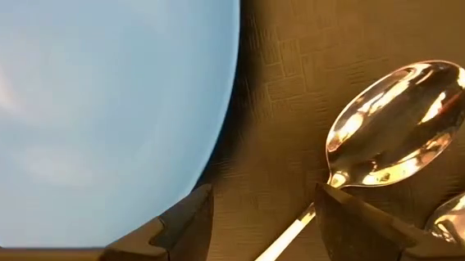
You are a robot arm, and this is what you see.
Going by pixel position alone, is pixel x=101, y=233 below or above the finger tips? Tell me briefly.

Pixel x=101, y=233 appears below the finger tips in the picture.

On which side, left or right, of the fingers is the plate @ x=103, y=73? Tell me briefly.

Looks like left.

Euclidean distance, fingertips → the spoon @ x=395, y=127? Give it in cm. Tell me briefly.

Approximately 5.7 cm.

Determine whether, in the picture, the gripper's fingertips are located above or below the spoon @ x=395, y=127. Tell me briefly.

In the picture, the gripper's fingertips are below the spoon @ x=395, y=127.

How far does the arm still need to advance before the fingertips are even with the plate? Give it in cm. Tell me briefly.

Roughly 5.7 cm.

